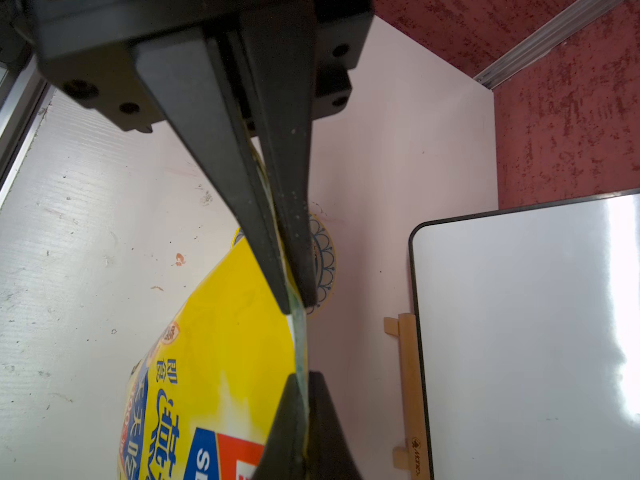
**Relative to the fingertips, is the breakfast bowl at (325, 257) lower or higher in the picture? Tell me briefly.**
In the picture, the breakfast bowl at (325, 257) appears higher than the fingertips.

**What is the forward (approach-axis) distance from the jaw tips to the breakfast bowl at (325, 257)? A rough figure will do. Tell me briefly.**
21 centimeters along the approach axis.

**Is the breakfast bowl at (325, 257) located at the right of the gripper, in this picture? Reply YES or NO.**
YES.

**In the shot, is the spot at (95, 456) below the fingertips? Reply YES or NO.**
YES.

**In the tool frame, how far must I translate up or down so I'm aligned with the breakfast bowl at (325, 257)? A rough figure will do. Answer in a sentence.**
It's 7 centimeters down in the gripper's frame.

